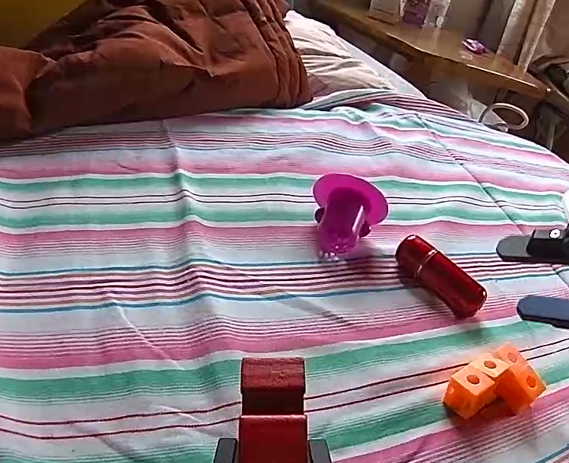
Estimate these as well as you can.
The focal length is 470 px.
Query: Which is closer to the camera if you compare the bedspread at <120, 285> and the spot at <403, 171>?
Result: the bedspread at <120, 285>
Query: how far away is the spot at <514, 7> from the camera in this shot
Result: 139.8 cm
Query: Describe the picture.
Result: A few small colourful objects lie on a striped sheet on a bed, with a reddish-brown cover bunched up behind them and dark gripper-like parts at the edges.
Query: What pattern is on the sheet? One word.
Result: Stripes
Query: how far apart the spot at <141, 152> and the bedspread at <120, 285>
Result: 16.1 cm
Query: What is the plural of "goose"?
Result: Geese
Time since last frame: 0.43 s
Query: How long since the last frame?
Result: 0.43 s
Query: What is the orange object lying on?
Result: The orange object is lying on a striped sheet.
